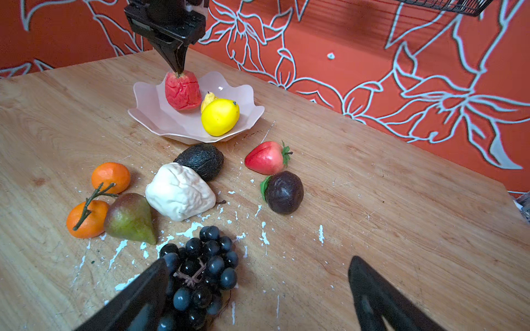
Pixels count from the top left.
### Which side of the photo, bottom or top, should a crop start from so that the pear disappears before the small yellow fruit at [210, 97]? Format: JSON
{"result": "bottom"}

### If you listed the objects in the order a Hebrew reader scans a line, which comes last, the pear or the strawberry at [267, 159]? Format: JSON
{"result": "the pear"}

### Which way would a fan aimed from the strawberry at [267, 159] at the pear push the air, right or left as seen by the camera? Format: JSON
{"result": "left"}

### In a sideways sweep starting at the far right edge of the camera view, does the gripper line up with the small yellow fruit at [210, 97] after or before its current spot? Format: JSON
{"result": "after"}

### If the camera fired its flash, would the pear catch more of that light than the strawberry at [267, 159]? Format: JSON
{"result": "yes"}

